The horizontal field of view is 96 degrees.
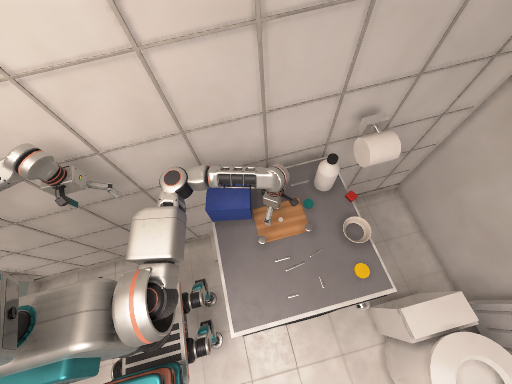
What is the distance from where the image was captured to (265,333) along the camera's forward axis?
5.103ft

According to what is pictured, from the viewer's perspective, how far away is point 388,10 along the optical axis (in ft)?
2.02

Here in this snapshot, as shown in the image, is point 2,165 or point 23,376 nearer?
point 23,376

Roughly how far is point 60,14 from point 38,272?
193.8cm

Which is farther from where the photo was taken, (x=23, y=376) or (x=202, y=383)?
(x=202, y=383)

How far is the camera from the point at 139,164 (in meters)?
0.91

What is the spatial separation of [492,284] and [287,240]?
1320 millimetres

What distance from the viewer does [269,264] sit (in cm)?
92.0

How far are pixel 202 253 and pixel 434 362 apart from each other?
149.9 cm

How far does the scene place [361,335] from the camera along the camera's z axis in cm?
150.9

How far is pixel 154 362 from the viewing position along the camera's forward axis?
41.75 inches

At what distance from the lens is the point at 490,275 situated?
4.305 feet

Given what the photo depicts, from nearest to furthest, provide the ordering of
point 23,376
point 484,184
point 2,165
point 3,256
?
point 23,376
point 2,165
point 484,184
point 3,256

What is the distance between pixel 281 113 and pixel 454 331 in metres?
1.40

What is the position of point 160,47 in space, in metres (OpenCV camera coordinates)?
(-0.233, -0.352, 0.557)

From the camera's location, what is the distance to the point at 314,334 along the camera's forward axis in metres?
1.53

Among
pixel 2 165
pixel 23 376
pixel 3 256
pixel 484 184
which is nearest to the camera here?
pixel 23 376

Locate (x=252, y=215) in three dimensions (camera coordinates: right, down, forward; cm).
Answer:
(-1.6, 10.4, 101.6)

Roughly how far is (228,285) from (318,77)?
82.0 cm

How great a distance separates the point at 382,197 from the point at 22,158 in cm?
212.7

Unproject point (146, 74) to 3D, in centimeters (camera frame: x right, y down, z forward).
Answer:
(-29.0, -31.1, 60.6)

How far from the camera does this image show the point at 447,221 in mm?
1509

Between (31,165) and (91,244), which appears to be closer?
(31,165)
